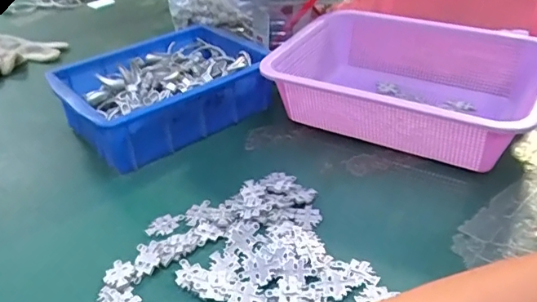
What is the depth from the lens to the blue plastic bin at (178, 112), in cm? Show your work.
Edges: (66, 115), (269, 51)
Actual size across the view: about 27.1 cm
Apparent size = sqrt((269 - 66)^2 + (115 - 51)^2) = 213 px
Focal length: about 480 px
Distance = focal length * actual size / apparent size = 480 * 27.1 / 213 = 61.1 cm
